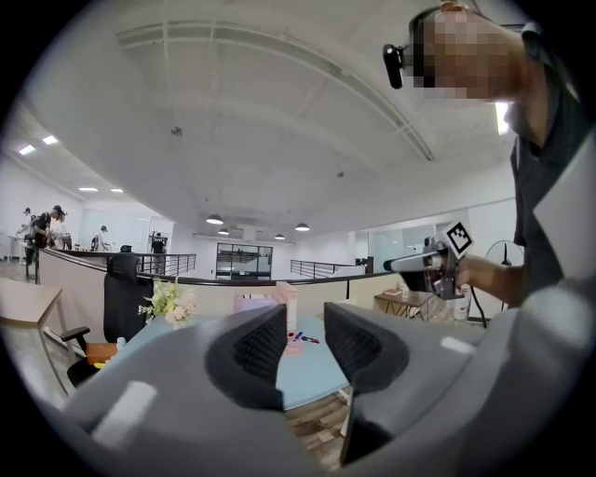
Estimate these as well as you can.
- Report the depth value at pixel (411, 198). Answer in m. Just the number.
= 2.815
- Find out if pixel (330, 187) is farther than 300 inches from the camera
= No.
